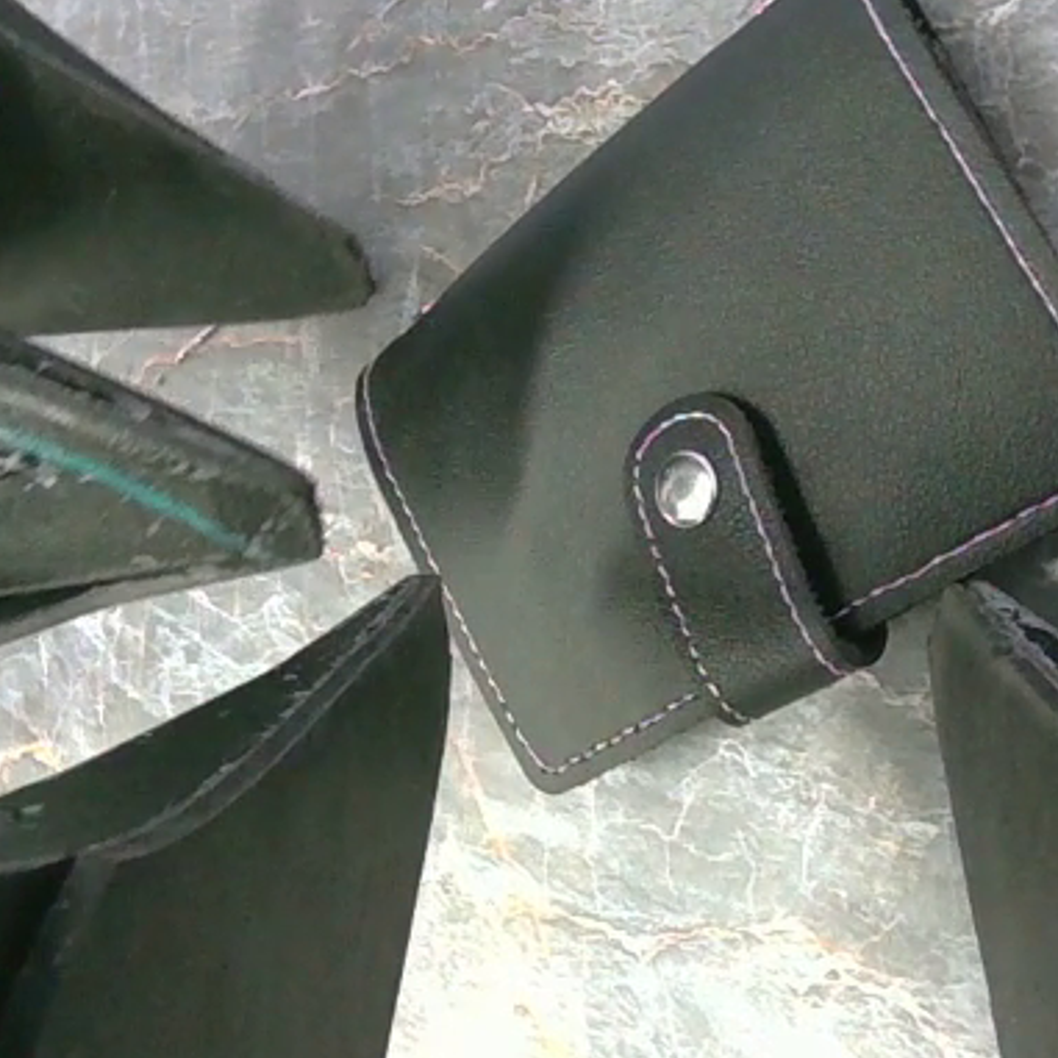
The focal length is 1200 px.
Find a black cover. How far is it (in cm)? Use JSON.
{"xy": [784, 290], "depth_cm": 15.0}
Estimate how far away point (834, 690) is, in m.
0.164
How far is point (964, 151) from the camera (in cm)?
13.8
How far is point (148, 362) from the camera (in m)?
0.265
